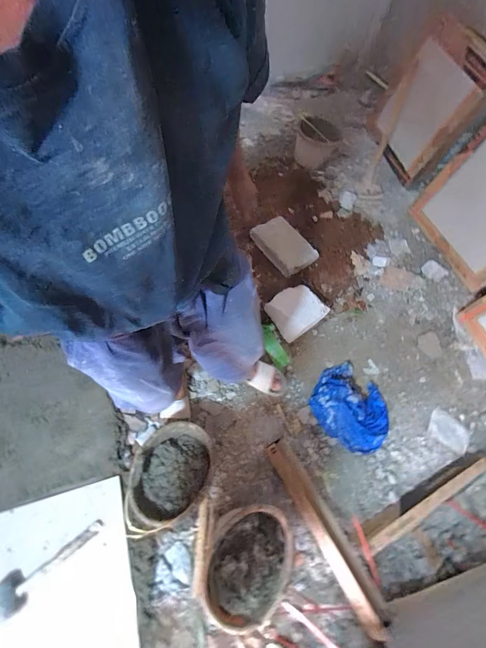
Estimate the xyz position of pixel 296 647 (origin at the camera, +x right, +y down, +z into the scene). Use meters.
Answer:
(0.159, 0.965, 0.893)

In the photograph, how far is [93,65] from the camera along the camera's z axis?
0.16 metres

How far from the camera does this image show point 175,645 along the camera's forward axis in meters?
0.89

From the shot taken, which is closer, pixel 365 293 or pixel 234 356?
pixel 234 356

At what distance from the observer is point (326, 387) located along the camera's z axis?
1.23 meters

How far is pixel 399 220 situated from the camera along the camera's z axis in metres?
1.79

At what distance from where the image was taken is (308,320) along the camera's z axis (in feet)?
4.31

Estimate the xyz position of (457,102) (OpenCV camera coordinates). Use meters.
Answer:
(1.107, -1.147, 1.550)

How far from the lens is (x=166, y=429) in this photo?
3.327ft

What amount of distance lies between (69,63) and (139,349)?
450mm

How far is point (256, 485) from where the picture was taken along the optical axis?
1.11 m

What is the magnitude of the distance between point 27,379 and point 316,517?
3.753 feet

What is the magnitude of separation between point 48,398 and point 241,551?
2.808 ft

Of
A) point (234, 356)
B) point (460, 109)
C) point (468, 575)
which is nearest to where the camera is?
point (234, 356)

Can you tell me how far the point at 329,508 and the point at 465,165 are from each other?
172.7 cm

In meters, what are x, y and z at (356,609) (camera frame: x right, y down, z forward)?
(0.345, 0.868, 0.911)

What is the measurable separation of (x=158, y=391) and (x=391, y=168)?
2.01m

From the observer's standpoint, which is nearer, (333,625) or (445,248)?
(333,625)

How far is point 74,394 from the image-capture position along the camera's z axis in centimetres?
113.8

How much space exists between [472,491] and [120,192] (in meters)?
1.55

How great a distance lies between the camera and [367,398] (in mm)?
1255

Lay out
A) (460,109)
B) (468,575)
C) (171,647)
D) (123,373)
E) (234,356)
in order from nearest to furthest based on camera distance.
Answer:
(123,373) → (234,356) → (171,647) → (468,575) → (460,109)

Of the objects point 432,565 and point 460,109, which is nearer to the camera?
point 432,565
